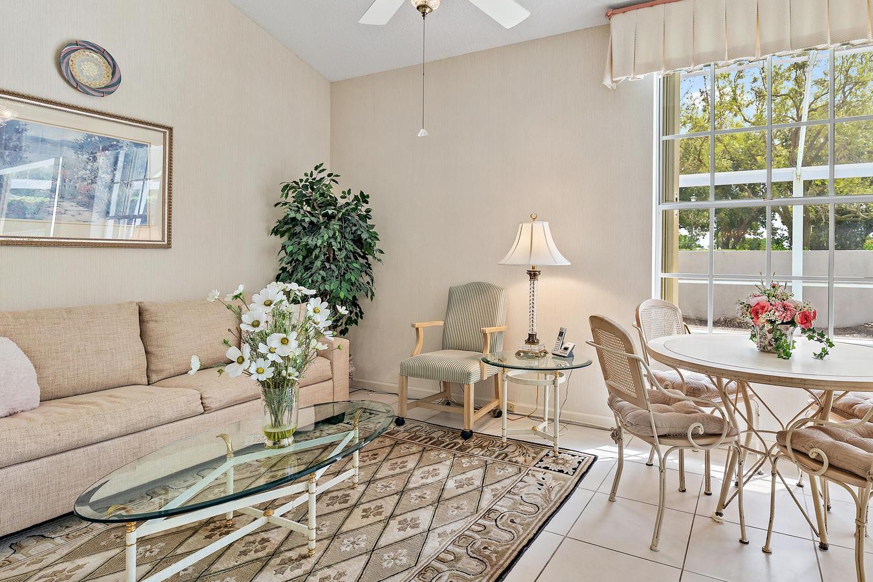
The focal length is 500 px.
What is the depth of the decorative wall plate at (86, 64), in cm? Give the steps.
Endpoints: (59, 69), (119, 69)
True size ≈ 34.8 cm
Size in pixels = 119 − 59 = 60 px
Distance from the camera = focal length × true size ÷ size in pixels = 500 × 34.8 ÷ 60 = 290.0 cm
